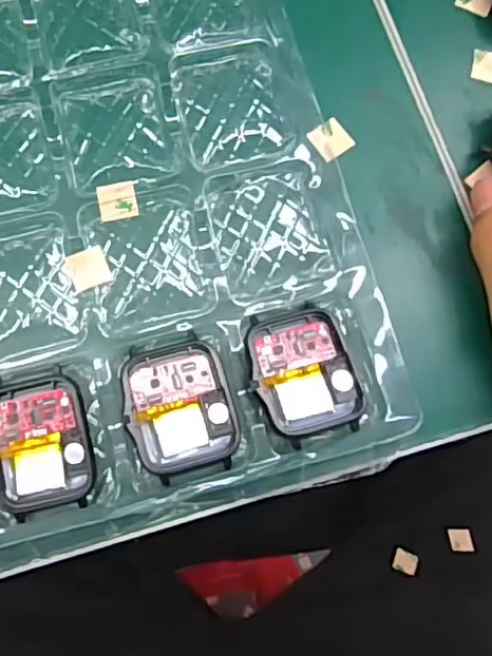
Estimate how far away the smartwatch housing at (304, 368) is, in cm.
23.0
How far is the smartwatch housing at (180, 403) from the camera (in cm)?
22.7
